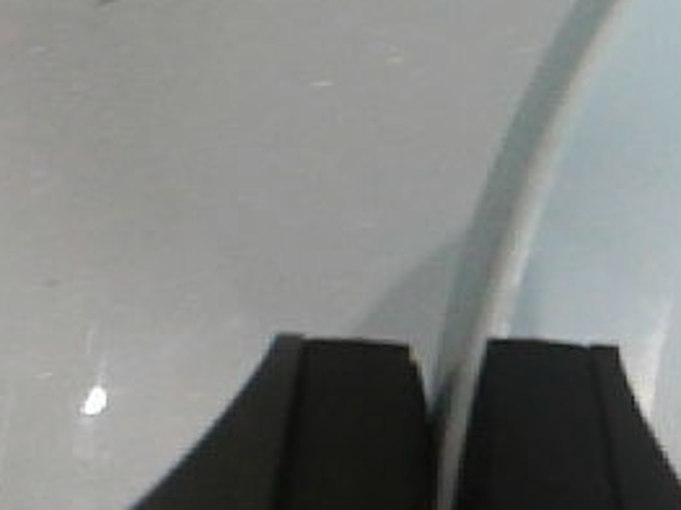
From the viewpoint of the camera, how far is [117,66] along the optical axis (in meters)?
0.224

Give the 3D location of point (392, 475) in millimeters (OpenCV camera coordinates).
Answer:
(4, 16, 97)

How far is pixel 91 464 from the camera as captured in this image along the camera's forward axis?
23.4cm

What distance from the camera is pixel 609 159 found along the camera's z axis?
5.29 inches

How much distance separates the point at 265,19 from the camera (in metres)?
0.228

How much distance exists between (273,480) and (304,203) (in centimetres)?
14.4

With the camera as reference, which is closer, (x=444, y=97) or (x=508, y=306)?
(x=508, y=306)

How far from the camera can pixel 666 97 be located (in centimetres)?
13.4

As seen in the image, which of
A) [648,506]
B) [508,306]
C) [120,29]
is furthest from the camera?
[120,29]

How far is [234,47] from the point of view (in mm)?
228

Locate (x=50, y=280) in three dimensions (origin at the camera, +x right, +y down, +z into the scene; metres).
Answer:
(-0.050, 0.004, 0.227)

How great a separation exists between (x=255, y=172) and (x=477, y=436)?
0.440 ft

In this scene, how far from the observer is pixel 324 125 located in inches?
9.21

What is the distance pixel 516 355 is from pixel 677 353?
3.6cm

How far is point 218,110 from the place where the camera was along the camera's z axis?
0.229 meters

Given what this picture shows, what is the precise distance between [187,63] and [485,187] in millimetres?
60

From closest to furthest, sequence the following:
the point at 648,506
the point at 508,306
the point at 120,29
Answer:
the point at 648,506
the point at 508,306
the point at 120,29

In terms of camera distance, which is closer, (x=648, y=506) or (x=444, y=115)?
(x=648, y=506)

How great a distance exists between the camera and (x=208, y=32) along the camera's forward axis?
22.7 centimetres

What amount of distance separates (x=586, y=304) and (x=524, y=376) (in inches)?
1.19

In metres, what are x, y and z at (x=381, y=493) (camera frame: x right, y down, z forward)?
(0.003, 0.017, 0.095)

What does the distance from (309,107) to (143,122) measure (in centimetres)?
3.0

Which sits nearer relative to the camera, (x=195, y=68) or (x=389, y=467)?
(x=389, y=467)
